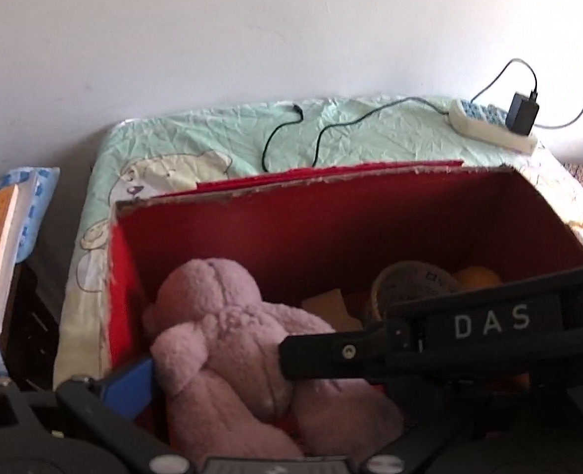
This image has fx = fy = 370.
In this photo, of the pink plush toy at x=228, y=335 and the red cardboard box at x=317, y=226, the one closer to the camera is the pink plush toy.
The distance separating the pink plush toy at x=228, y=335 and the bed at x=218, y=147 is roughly 371 millimetres.
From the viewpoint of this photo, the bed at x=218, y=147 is 475 millimetres away.
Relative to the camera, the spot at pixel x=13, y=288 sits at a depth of 320 millimetres.
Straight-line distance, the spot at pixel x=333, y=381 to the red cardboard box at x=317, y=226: 121 millimetres.
